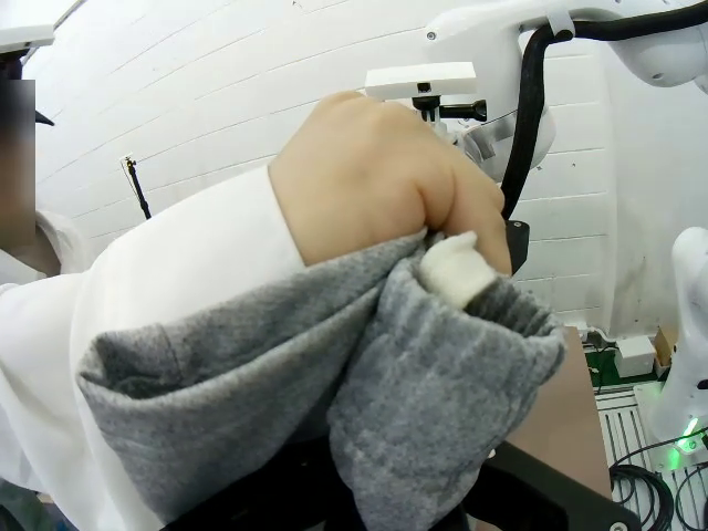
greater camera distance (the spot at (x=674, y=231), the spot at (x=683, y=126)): the spot at (x=674, y=231)
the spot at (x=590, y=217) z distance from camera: 1.53m
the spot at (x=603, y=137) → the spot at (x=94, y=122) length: 2.74m
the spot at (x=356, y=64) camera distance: 1.57m
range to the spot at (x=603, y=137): 1.36m
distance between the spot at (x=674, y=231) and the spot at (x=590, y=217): 0.42m
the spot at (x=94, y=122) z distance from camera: 2.00m
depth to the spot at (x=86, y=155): 2.13m
